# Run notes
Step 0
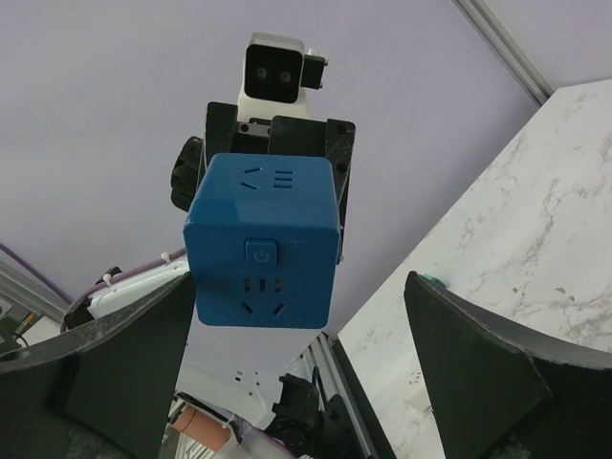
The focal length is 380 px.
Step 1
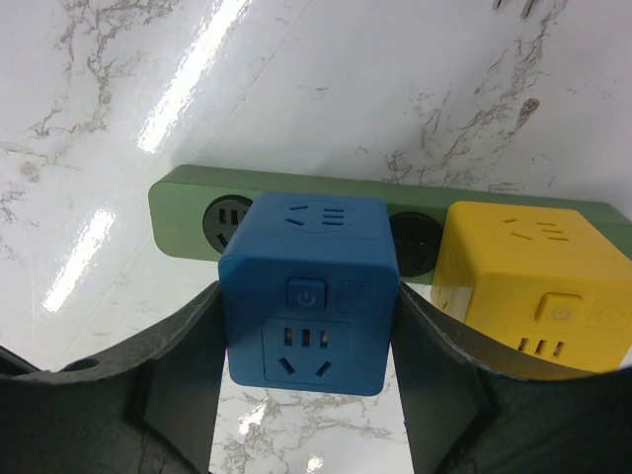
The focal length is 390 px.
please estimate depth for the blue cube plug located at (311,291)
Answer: The camera is 127 millimetres from the blue cube plug located at (311,291).
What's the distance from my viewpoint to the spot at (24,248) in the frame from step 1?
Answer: Looks like 265 millimetres.
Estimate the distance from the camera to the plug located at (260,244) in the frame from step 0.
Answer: Estimated at 141 millimetres.
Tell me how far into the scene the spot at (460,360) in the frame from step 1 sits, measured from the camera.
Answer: Around 77 millimetres.
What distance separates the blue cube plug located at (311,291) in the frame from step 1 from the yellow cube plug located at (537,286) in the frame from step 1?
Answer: Straight line: 77 millimetres.
